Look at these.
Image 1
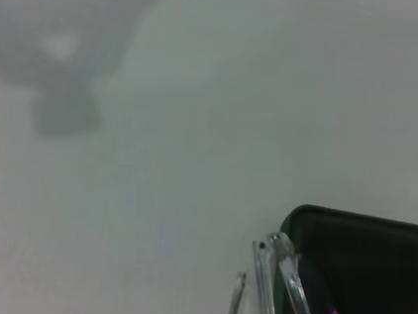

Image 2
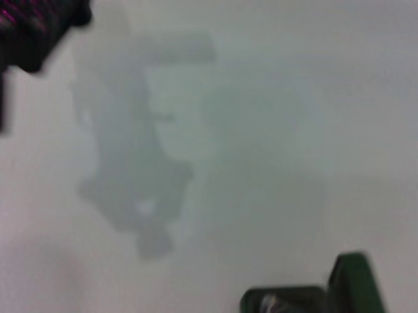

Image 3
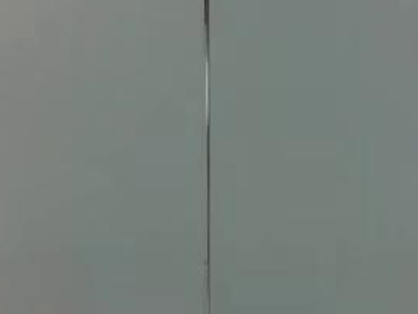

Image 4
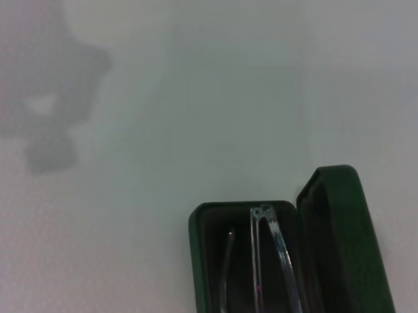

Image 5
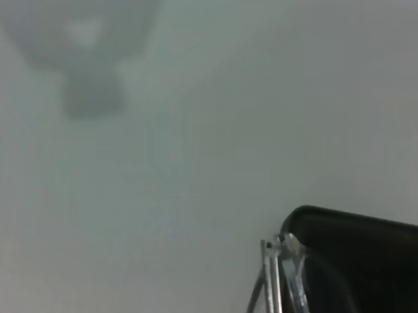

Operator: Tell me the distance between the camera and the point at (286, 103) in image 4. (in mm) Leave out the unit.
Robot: 296
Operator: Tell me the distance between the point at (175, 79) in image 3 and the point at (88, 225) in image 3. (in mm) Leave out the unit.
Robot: 143
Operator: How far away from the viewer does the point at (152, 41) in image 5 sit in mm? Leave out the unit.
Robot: 289
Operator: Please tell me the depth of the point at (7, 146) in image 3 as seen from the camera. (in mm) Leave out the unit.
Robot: 783
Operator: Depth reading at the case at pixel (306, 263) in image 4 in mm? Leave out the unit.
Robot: 240
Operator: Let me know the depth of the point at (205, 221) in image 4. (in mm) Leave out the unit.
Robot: 242
